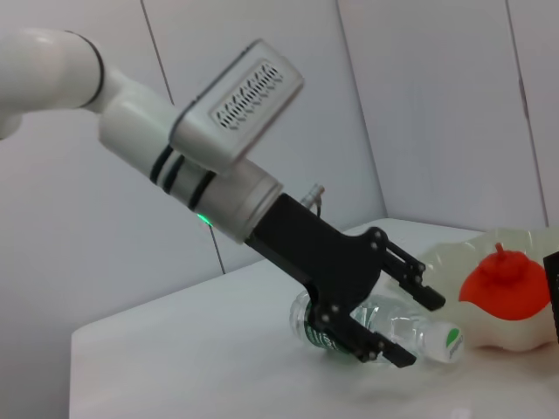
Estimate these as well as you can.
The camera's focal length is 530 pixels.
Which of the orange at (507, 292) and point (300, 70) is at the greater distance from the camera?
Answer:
Point (300, 70), it's more distant.
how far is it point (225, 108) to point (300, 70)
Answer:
That's roughly 25.0 inches.
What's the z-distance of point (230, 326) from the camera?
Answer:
Maybe 26.4 inches.
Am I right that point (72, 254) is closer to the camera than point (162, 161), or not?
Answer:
no
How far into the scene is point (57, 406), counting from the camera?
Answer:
Estimated at 33.1 inches.
